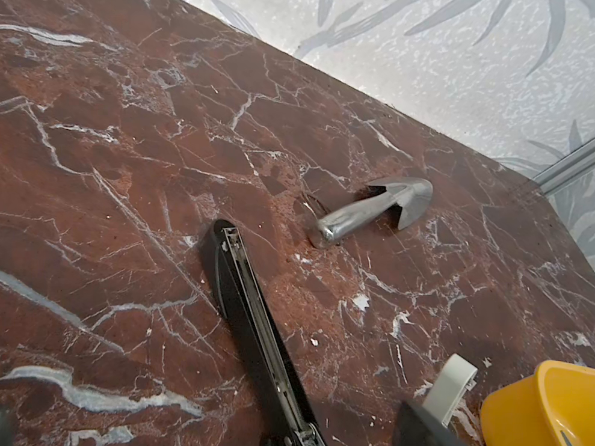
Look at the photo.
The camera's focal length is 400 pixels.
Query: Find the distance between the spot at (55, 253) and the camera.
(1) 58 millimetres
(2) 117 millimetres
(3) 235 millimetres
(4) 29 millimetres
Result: (3)
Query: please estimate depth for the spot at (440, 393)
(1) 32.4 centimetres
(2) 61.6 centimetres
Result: (1)
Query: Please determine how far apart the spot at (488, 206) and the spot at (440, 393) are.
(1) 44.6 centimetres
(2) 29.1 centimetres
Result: (1)
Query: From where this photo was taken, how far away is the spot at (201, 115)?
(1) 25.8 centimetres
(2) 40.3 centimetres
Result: (2)
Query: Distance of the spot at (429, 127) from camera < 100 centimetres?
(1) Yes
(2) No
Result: (1)
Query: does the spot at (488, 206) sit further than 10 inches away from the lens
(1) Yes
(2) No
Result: (1)
